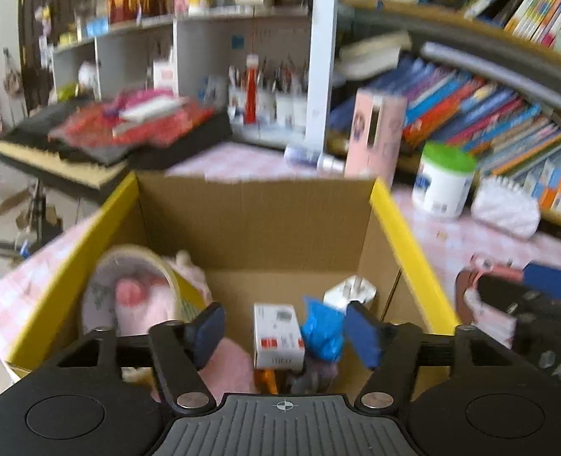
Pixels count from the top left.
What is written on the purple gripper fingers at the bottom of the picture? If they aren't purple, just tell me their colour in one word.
Black
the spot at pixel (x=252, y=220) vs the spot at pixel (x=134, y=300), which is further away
Of the spot at pixel (x=252, y=220) and the spot at pixel (x=134, y=300), the camera is farther from the spot at pixel (x=252, y=220).
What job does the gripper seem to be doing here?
Picking items from a box
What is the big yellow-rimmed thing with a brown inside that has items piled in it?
An open box
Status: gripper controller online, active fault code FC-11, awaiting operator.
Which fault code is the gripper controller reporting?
The gripper controller is reporting fault code FC-11.
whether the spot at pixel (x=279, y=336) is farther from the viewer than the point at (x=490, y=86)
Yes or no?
no
